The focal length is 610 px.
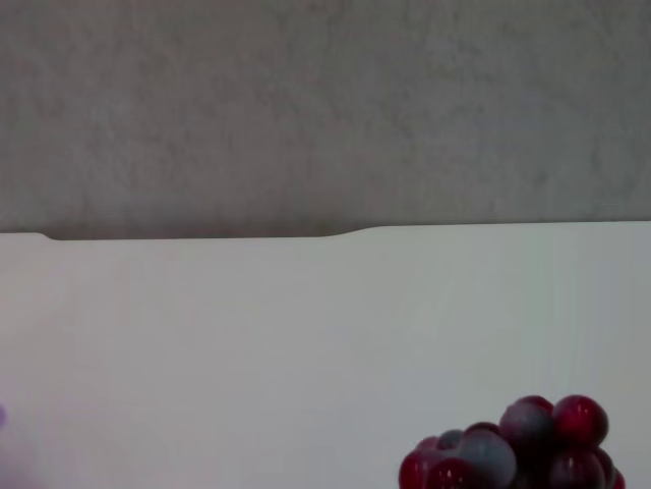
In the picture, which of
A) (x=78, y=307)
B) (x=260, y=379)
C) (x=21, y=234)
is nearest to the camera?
(x=260, y=379)

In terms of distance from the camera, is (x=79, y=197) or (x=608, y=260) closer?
(x=608, y=260)

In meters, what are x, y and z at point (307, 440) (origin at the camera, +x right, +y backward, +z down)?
(-0.015, -0.373, 0.117)

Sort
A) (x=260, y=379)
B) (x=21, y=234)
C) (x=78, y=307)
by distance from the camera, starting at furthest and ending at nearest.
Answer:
(x=21, y=234), (x=78, y=307), (x=260, y=379)

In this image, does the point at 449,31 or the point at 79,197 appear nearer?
the point at 449,31

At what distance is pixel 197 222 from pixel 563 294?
37.2 cm

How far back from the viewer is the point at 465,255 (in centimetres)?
55.5

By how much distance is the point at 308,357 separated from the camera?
446 millimetres

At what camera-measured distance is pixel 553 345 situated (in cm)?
42.6

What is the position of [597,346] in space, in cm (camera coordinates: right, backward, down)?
(17.9, -42.0, 6.8)

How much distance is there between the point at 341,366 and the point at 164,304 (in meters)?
0.190

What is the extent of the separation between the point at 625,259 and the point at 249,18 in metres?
0.381

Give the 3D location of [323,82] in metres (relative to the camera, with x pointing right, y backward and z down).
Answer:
(-0.008, -0.558, -0.148)

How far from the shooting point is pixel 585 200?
56.6 centimetres

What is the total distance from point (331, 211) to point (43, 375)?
29.6 cm

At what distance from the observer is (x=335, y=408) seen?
396mm

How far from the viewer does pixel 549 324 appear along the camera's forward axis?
0.448 meters

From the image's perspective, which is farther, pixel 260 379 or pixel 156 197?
pixel 156 197

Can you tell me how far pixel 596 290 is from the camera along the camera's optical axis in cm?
48.1

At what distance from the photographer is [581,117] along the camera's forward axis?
53.2 cm

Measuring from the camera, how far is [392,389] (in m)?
0.404

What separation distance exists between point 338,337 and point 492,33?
0.909 feet

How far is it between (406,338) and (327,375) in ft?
0.221
